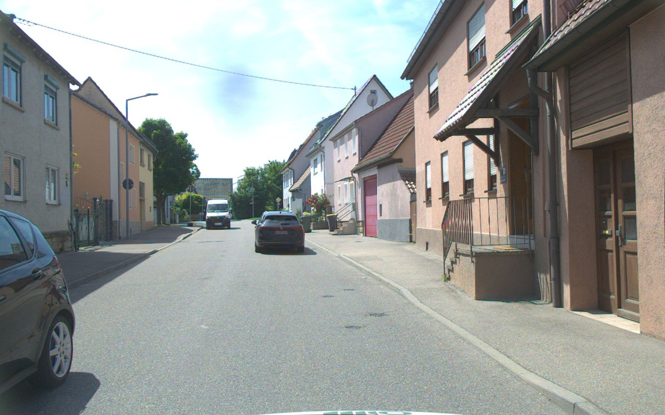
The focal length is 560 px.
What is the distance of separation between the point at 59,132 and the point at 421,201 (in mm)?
13509

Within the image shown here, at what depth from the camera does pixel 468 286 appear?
9.65 metres

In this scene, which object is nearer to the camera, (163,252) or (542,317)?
(542,317)

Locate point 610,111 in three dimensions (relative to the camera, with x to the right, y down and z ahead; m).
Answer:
(3.37, -1.10, 6.91)

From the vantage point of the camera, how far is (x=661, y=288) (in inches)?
234

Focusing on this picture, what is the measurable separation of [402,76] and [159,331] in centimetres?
1530

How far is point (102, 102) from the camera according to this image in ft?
122

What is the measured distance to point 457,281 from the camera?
33.7ft

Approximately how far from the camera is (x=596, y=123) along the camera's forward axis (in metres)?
7.26

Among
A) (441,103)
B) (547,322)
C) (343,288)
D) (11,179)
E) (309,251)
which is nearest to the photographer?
(547,322)

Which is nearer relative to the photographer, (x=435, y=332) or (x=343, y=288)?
(x=435, y=332)

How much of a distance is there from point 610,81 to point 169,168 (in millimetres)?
49189

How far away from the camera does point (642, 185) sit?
245 inches

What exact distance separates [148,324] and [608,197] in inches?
253

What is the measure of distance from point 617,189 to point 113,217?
2761 cm

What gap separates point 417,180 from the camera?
19905 mm

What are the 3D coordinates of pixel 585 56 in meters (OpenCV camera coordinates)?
(3.31, -1.88, 7.49)

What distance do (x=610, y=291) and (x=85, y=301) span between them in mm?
6586

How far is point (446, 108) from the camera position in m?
15.4

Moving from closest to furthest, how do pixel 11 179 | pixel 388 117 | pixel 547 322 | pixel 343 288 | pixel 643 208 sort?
pixel 643 208, pixel 547 322, pixel 343 288, pixel 11 179, pixel 388 117

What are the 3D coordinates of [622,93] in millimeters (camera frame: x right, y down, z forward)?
(3370, -1254, 6621)

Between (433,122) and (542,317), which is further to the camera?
(433,122)

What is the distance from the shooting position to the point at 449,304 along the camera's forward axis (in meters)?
8.59
